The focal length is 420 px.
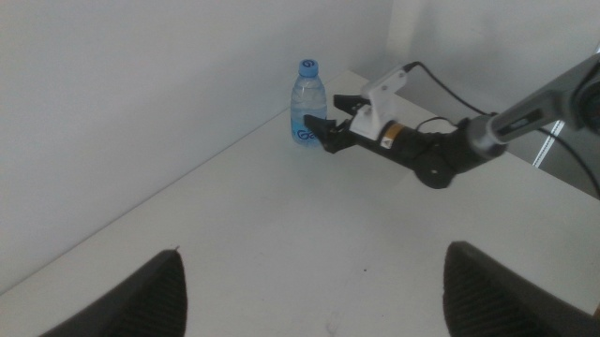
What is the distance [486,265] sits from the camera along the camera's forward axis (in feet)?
0.32

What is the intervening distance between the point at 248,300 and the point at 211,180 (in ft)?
0.79

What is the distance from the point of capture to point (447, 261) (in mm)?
114

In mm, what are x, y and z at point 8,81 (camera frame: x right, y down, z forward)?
(-323, -97, 463)

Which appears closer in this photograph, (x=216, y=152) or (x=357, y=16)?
(x=216, y=152)

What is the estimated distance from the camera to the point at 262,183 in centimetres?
74.0

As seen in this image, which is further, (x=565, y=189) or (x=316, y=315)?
(x=565, y=189)

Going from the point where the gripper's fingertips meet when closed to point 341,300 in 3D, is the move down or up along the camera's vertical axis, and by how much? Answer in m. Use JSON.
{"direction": "down", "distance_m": 0.152}

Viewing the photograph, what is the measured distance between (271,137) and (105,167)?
30.6 centimetres

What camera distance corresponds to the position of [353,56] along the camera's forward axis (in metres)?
0.96

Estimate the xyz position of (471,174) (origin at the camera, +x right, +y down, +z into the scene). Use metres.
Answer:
(0.290, 0.007, 0.741)

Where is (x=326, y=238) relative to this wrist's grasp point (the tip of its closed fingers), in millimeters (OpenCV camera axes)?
(31, 77, 542)

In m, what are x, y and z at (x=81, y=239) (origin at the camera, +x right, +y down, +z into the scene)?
(-0.345, 0.106, 0.659)

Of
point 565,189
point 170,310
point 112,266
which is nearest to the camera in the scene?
point 170,310

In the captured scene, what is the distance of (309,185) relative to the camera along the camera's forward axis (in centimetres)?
73.2

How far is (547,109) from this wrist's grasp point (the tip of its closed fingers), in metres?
0.39

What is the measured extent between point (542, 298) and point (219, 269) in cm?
58.5

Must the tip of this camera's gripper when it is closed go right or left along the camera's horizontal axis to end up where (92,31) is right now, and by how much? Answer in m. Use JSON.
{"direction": "left", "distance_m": 0.253}

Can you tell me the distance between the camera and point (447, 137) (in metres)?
0.55

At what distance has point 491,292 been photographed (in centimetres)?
9.1

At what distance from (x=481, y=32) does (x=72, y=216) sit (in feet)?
2.65

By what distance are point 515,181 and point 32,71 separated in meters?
0.72

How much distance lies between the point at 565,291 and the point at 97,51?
2.276 ft

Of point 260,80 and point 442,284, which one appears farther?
point 260,80

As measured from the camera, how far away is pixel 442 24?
90.7cm

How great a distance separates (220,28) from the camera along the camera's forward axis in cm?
63.9

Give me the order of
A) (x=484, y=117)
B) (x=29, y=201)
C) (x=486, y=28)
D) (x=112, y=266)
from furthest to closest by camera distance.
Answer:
(x=486, y=28) → (x=112, y=266) → (x=29, y=201) → (x=484, y=117)
